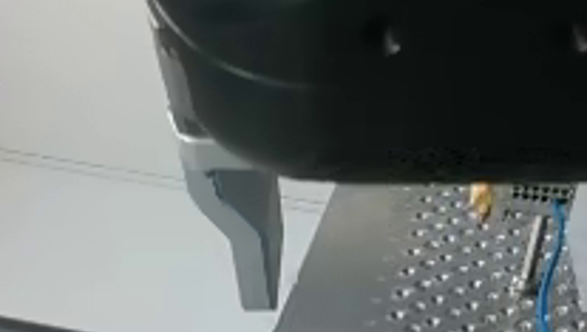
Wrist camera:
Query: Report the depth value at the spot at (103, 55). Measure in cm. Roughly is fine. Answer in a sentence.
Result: The distance between the lens and the spot at (103, 55) is 168 cm.
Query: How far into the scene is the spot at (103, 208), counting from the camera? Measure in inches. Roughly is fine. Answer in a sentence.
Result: The depth of the spot at (103, 208) is 68 in.
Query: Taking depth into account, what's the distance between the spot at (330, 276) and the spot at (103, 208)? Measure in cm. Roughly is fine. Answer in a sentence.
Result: In the real scene, the spot at (330, 276) and the spot at (103, 208) are separated by 129 cm, point to point.
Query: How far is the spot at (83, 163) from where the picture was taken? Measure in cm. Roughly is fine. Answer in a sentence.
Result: Looking through the camera, the spot at (83, 163) is about 182 cm away.
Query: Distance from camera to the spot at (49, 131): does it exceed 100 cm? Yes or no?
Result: yes
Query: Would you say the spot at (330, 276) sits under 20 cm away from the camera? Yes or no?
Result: no
